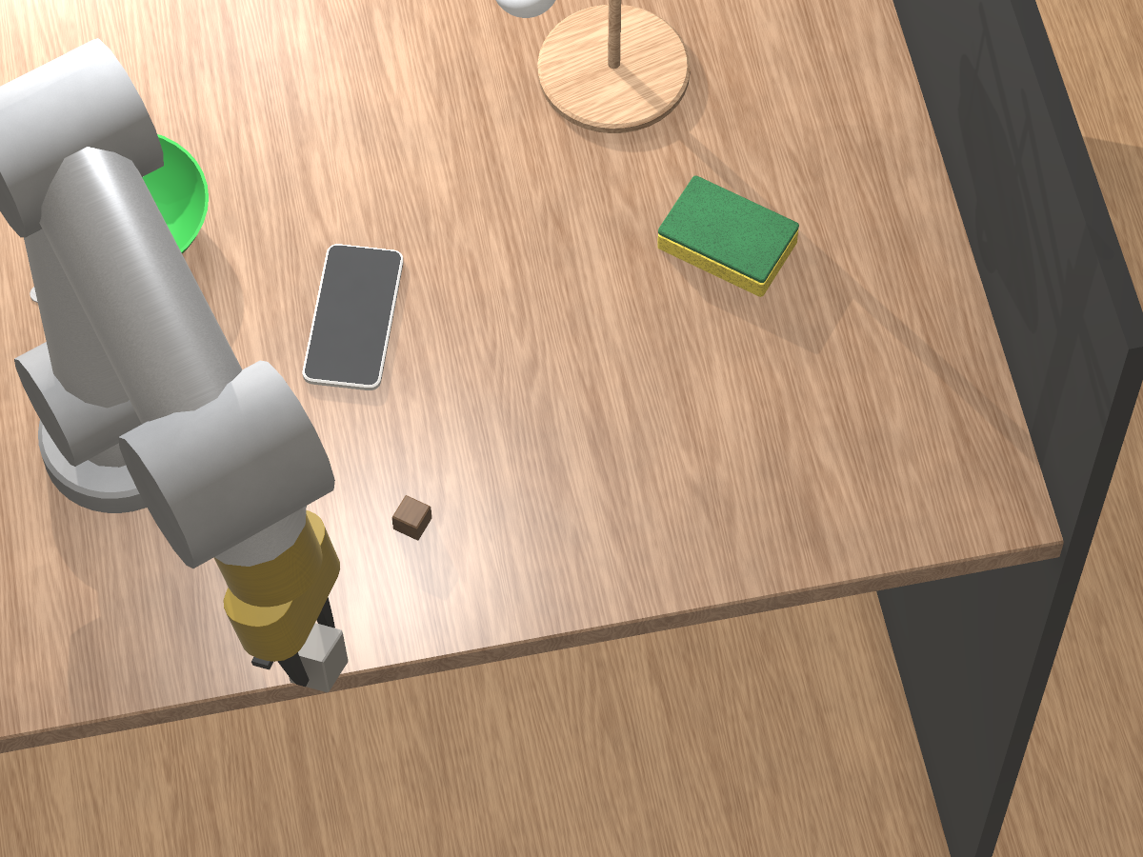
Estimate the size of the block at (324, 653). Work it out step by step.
Real span ≈ 4.8 cm
Endpoints: (306, 684), (339, 629)
Span in pixels = √((339 - 306)² + (684 - 629)²) = 64 px
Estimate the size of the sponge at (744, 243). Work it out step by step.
Real span ≈ 11.3 cm
Endpoints: (672, 209), (784, 262)
Span in pixels = √((784 - 672)² + (262 - 209)²) = 124 px
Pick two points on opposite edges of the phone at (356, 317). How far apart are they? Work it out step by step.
Real span ≈ 7.0 cm
Endpoints: (315, 310), (391, 324)
Span in pixels = √((391 - 315)² + (324 - 310)²) = 77 px
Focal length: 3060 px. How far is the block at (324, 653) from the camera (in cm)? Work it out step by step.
Distance from the camera = focal length × real span / span in pixels = 3060 × 4.8 / 64 = 229.5 cm
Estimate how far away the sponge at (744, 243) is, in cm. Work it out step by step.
Distance from the camera = focal length × real span / span in pixels = 3060 × 11.3 / 124 = 278.9 cm
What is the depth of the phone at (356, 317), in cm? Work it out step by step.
Distance from the camera = focal length × real span / span in pixels = 3060 × 7.0 / 77 = 278.2 cm
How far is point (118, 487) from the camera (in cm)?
261.8
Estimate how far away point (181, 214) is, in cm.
278.2
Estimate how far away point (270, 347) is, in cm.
272.6
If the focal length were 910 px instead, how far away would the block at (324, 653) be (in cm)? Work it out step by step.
Distance from the camera = focal length × real span / span in pixels = 910 × 4.8 / 64 = 68.2 cm
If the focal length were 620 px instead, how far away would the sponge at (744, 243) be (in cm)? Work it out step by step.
Distance from the camera = focal length × real span / span in pixels = 620 × 11.3 / 124 = 56.5 cm
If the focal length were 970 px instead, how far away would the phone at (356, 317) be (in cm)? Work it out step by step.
Distance from the camera = focal length × real span / span in pixels = 970 × 7.0 / 77 = 88.2 cm
